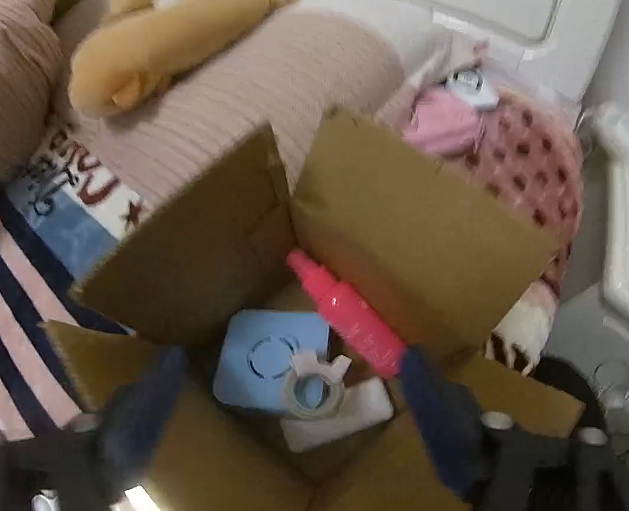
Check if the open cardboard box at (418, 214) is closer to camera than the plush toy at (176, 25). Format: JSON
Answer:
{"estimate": true}
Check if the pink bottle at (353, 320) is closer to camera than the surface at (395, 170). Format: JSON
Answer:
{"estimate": false}
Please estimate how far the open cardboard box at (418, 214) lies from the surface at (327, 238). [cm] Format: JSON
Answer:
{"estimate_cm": 6.9}
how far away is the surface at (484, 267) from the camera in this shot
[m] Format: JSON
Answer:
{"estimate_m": 0.169}
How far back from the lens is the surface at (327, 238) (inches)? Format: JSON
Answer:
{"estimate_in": 9.2}
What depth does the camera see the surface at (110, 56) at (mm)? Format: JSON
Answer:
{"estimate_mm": 299}
